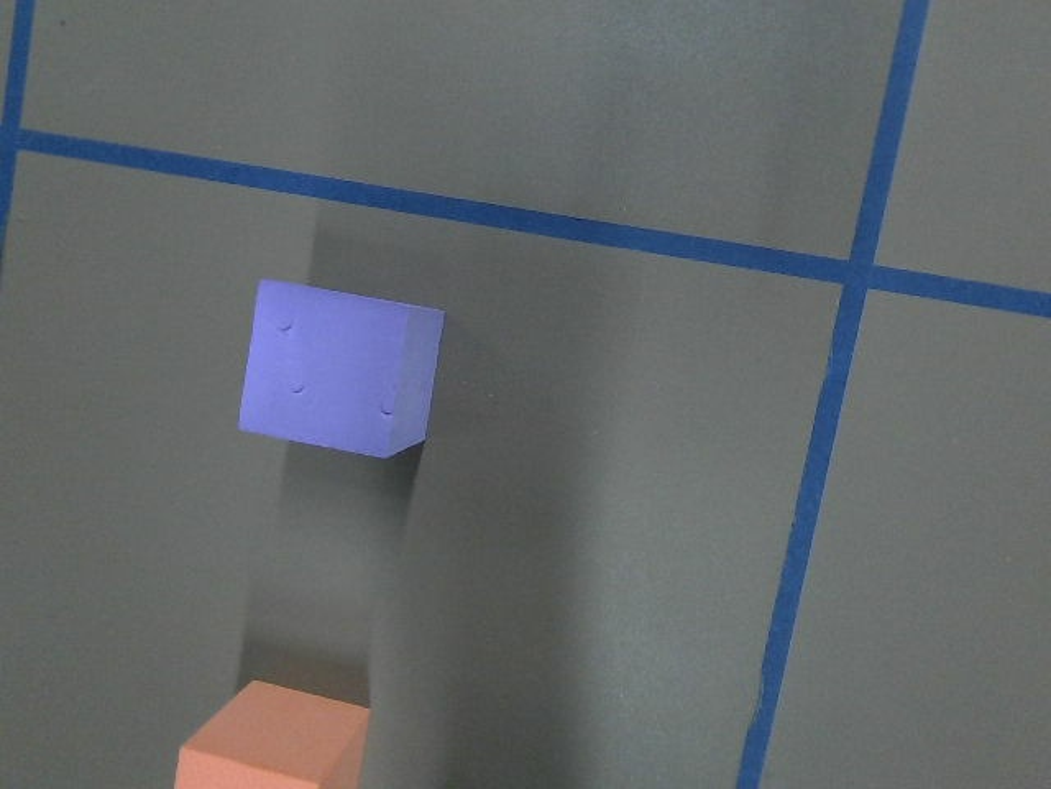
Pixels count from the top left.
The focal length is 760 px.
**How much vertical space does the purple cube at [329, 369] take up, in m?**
0.060

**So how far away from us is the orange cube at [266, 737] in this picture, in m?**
0.328

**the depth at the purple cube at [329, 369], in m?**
0.294

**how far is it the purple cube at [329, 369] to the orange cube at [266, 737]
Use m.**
0.166

